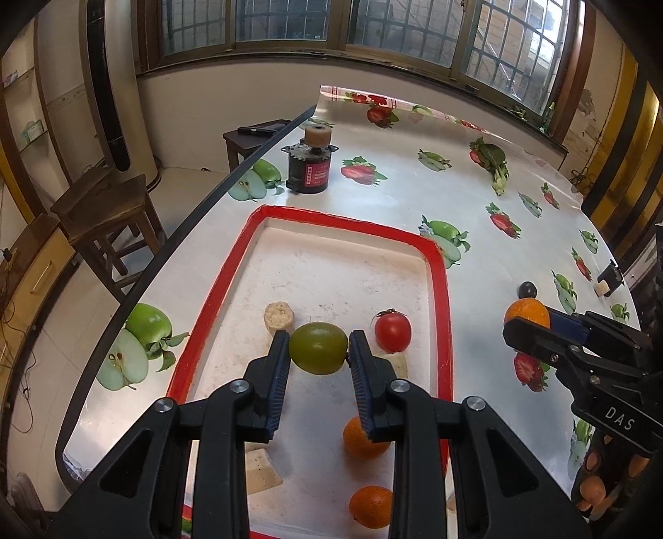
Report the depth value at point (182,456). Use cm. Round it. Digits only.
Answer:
6
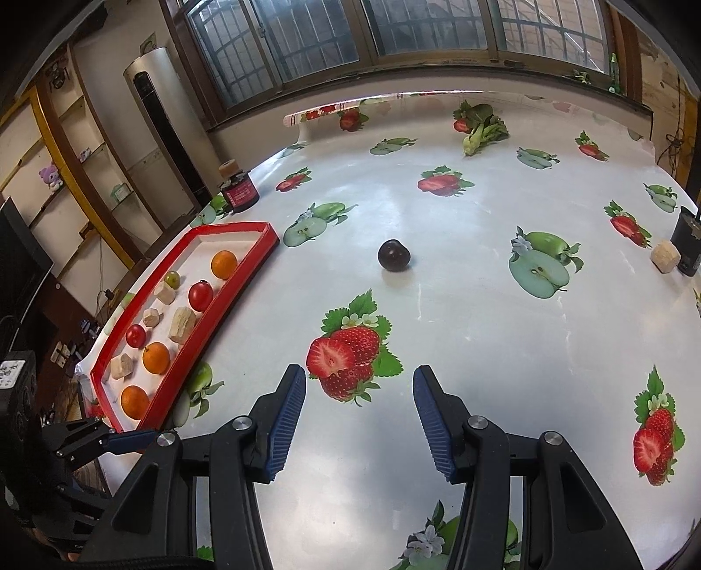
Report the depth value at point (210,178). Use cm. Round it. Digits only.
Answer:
166
